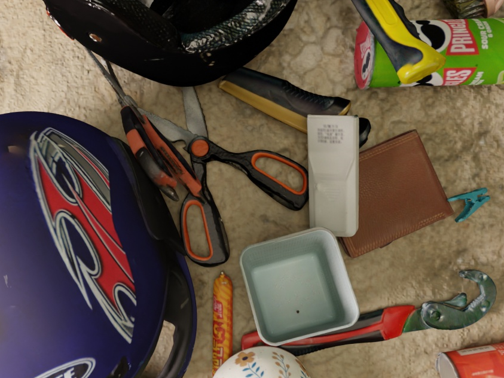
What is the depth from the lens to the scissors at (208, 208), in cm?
59.6
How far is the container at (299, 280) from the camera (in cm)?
53.2
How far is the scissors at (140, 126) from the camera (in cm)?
54.1
